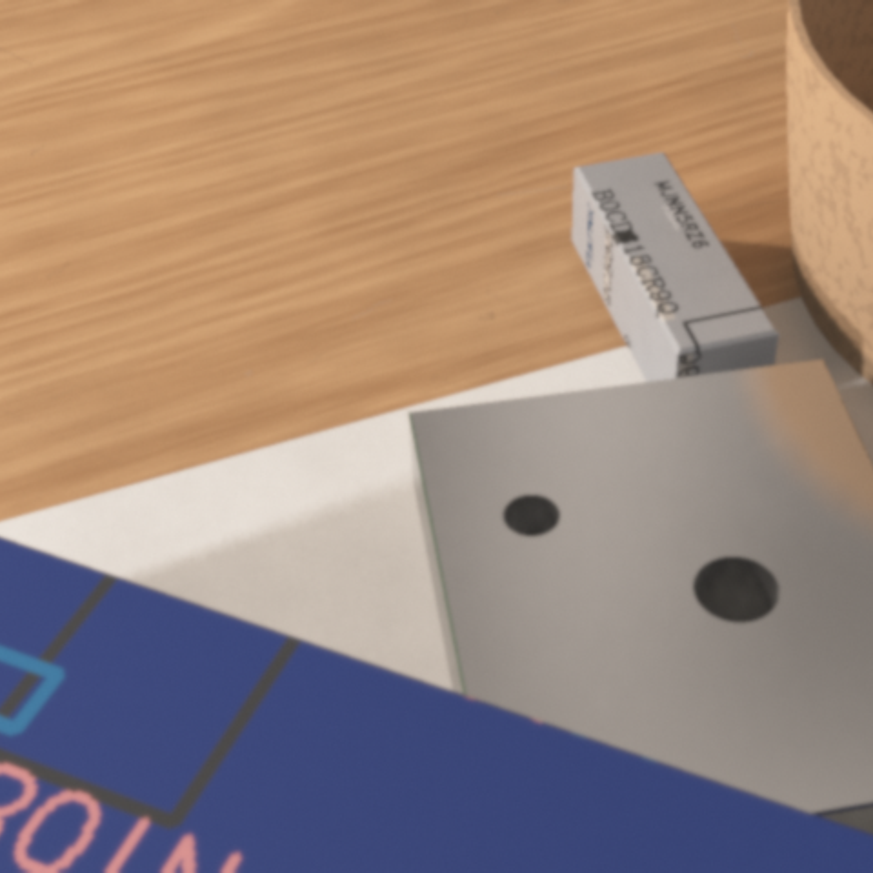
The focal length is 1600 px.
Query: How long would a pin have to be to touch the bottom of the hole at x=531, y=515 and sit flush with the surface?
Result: 1.0 centimetres
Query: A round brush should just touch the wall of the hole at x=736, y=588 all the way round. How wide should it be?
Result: 1.5 centimetres
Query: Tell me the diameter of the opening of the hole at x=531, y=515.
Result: 1.0 centimetres
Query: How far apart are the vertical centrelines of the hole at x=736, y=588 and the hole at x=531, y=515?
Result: 3.9 centimetres
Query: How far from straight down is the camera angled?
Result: 46°
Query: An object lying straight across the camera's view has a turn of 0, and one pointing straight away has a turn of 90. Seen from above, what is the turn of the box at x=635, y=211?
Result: 75°
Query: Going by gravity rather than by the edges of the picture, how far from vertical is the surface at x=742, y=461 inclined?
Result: 90°
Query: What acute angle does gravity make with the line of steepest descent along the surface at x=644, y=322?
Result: 0°
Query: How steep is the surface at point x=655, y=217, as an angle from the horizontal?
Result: 0°
